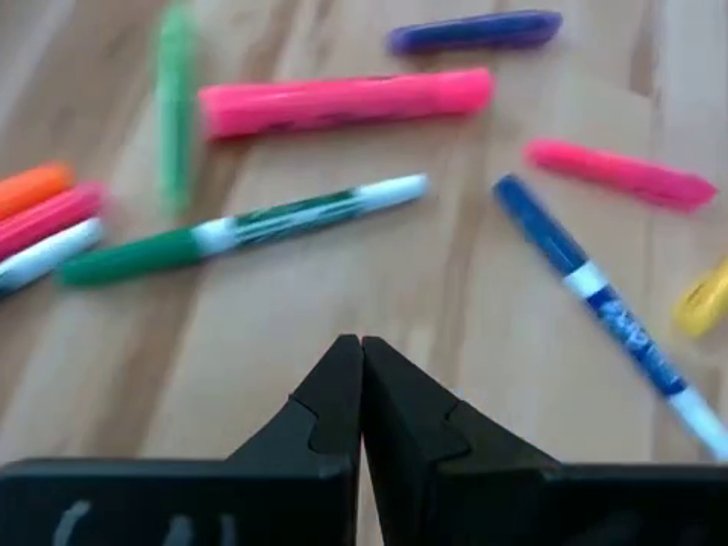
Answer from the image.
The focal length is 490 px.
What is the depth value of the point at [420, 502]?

Roughly 2.6 inches

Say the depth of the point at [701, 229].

Roughly 9.3 inches

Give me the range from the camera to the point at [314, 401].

Roughly 2.9 inches

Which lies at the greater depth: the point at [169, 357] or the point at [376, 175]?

The point at [376, 175]

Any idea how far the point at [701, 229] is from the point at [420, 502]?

Roughly 9.1 inches

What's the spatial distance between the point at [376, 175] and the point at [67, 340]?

Roughly 5.1 inches

